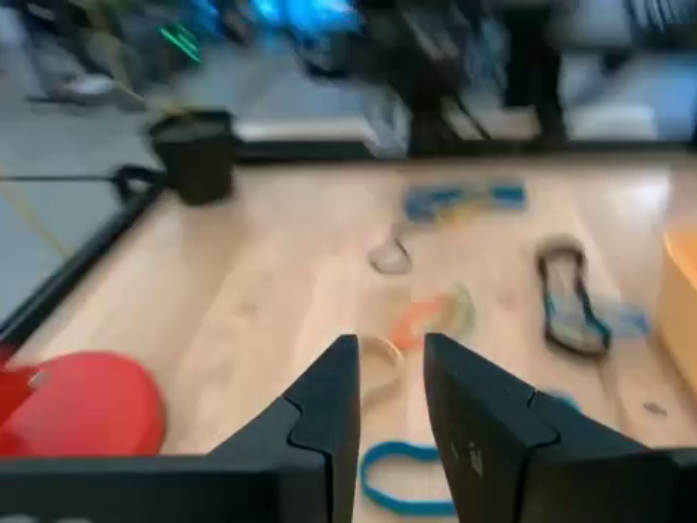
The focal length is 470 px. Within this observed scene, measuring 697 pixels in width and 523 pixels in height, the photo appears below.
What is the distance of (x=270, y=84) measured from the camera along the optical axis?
3.934 m

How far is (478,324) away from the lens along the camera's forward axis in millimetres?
403

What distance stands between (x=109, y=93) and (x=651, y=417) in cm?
478.0

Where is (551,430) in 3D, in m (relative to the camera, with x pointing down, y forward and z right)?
(0.022, 0.062, 0.027)

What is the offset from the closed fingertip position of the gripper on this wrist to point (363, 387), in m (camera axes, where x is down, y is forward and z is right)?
(0.075, 0.247, 0.002)

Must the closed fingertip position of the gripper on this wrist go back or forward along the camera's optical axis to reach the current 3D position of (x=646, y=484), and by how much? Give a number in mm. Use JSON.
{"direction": "back", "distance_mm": 71}

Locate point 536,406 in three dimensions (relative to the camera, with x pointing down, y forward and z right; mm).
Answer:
(21, 69, 28)

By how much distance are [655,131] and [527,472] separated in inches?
30.32

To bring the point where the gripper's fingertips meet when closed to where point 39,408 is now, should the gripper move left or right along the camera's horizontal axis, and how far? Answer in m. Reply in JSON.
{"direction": "left", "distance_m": 0.226}

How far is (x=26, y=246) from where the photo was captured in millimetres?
2205

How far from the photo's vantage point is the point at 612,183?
59.2 centimetres

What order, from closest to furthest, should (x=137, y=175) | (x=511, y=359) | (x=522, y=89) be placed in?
(x=511, y=359), (x=137, y=175), (x=522, y=89)

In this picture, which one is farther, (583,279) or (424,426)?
(583,279)

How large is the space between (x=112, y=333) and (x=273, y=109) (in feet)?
10.312

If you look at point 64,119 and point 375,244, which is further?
point 64,119

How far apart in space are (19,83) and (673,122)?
603.5 cm

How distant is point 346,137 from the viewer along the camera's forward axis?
2.438ft

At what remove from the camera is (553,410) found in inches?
2.67

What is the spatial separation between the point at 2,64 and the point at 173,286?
19.783 ft

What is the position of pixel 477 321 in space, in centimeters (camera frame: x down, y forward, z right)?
(5.2, 40.7, 11.1)

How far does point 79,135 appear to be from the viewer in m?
3.486

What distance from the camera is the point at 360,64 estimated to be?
447mm

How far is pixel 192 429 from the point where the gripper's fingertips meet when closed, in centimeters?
27.7

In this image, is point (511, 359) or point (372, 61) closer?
point (511, 359)

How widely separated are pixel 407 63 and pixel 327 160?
0.255 metres

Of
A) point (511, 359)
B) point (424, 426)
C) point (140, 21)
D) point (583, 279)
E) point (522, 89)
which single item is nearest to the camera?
point (424, 426)

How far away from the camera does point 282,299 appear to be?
450mm
